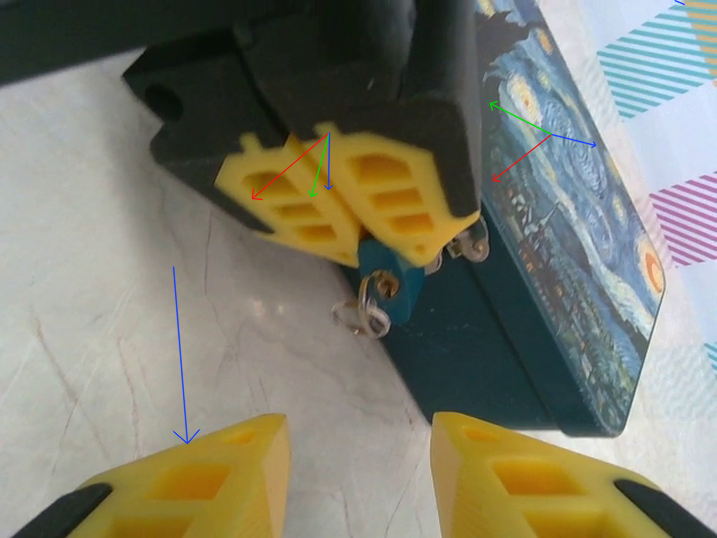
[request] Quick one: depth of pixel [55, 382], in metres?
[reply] 0.121 m
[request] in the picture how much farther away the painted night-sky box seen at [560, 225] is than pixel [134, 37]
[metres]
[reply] 0.108 m
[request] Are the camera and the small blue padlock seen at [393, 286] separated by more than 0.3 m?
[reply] No
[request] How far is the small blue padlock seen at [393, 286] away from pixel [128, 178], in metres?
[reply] 0.099 m
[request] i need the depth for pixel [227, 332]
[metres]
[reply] 0.155 m
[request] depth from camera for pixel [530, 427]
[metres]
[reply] 0.164 m
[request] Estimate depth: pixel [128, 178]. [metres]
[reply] 0.147 m
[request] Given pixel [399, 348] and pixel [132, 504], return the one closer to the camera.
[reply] Pixel [132, 504]
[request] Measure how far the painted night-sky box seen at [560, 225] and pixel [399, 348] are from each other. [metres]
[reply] 0.080 m
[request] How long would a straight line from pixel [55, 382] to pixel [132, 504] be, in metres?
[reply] 0.080 m
